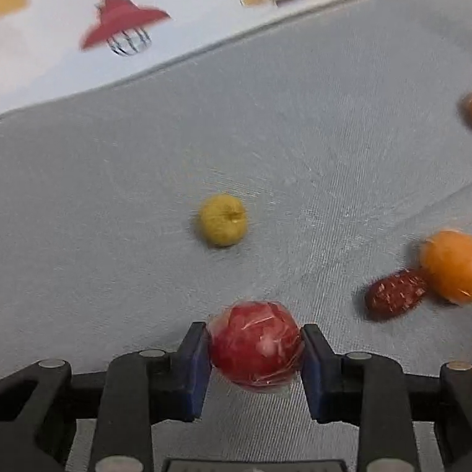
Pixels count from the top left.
<question>Can you tell whether the small yellow fruit near (221, 220) is broader than 10 millimetres? Format: JSON</question>
<answer>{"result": true}</answer>
<question>How distant is the grey cloth near (334, 157) from the small yellow fruit near (221, 220)? Measure in mm. No need to be exact. Format: JSON</question>
<answer>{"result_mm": 87}</answer>
<question>In terms of depth, which comes first from the camera: the wrapped red fruit near (256, 345) or the dark red date? Format: JSON</question>
<answer>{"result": "wrapped red fruit"}</answer>
